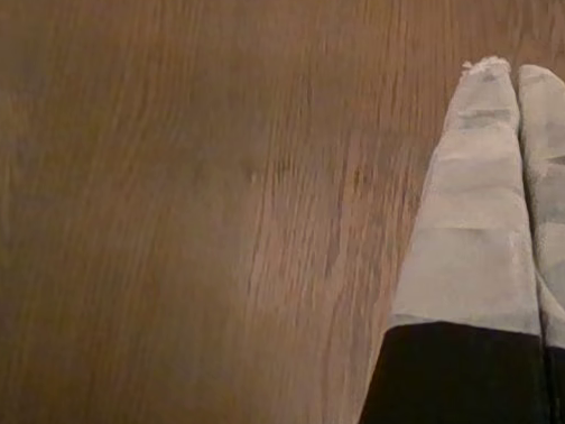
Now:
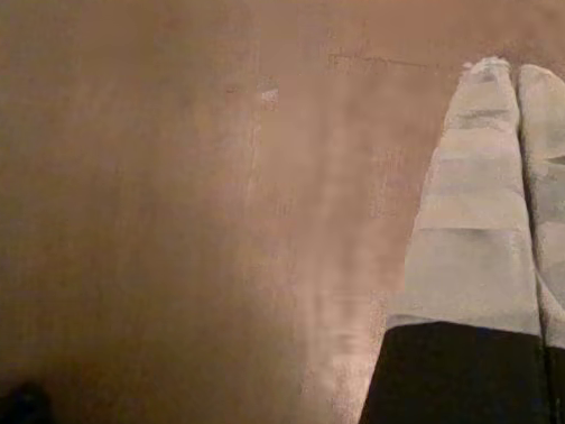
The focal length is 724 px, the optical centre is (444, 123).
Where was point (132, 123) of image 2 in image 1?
[145, 198]
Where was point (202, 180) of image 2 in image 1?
[210, 255]
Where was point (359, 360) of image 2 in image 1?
out of view
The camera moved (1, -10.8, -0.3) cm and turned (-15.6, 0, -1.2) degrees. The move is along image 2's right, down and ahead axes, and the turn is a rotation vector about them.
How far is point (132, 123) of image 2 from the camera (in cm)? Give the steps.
Same point in image 1: (145, 198)
Lens distortion: small
Corrected for the turn = (145, 198) rotated by (15.6, 0, 1.2) degrees = (143, -7)
Shift in y = -7 − 123 = -130 px
Pixels from centre = -7 − 123 = -130 px
Depth = (focal length × move down − pixels from centre × move ahead) / shift = (724 × (-10.8) − (-130) × (-0.3)) / (-130) = (-7819.2 − 39) / (-130) = -7858.2 / (-130) = 60.4 cm
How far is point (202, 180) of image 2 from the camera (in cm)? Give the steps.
Same point in image 1: (210, 255)
Lens distortion: small
Corrected for the turn = (210, 255) rotated by (15.6, 0, 1.2) degrees = (212, 51)
Shift in y = 51 − 180 = -129 px
Pixels from centre = 51 − 123 = -72 px
Depth = (focal length × move down − pixels from centre × move ahead) / shift = (724 × (-10.8) − (-72) × (-0.3)) / (-129) = (-7819.2 − 21.6) / (-129) = -7840.8 / (-129) = 60.8 cm
